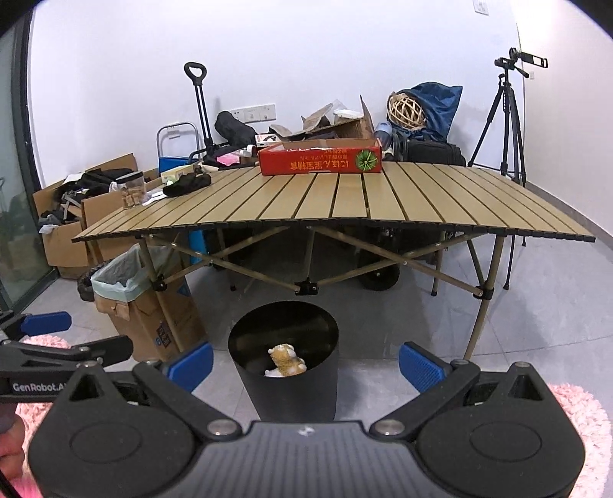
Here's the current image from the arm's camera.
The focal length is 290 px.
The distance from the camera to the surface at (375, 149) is 66.2 centimetres.
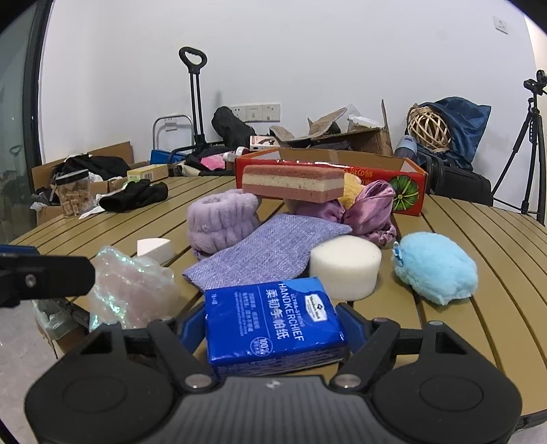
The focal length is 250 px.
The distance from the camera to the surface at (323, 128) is 74.8 centimetres.
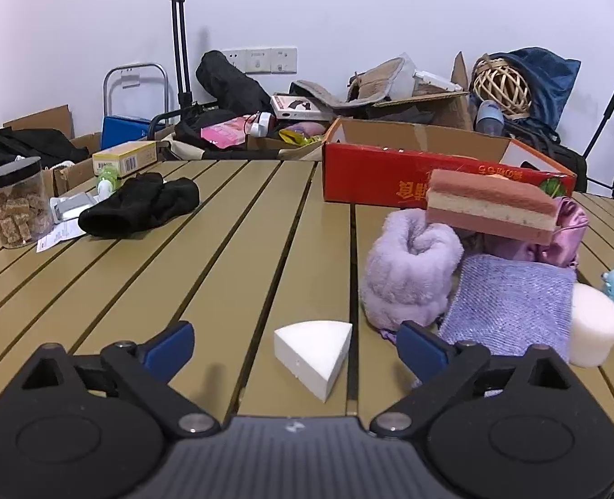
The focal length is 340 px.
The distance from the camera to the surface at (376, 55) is 96.0 centimetres.
